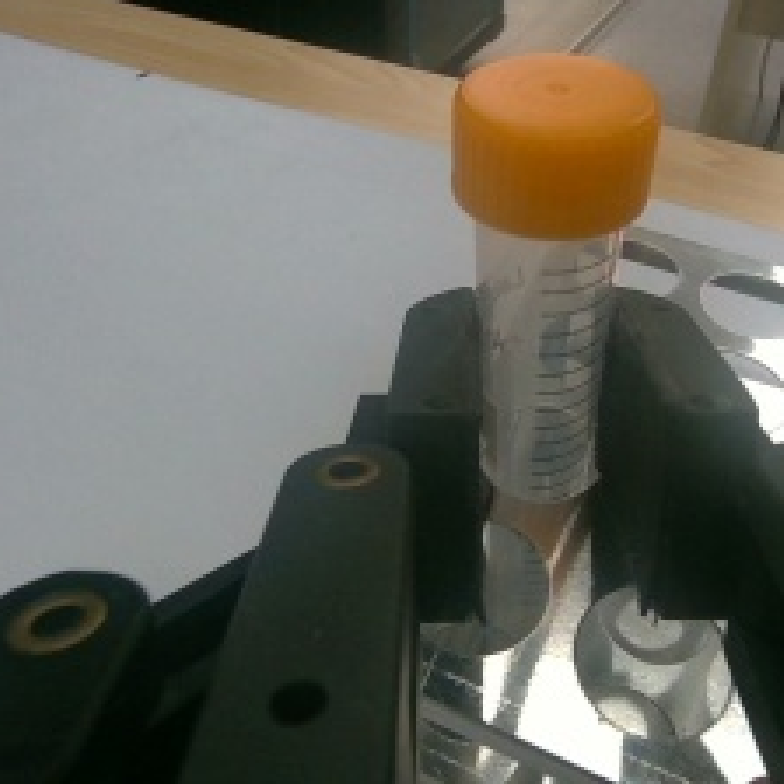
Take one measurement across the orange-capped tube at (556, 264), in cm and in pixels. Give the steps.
Actual span ≈ 5.3 cm
Edge pixels: (556, 57), (556, 498)
Span in pixels = 498 − 57 = 441 px
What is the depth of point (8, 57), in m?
0.360
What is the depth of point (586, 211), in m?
0.072
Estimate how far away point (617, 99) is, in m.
0.071
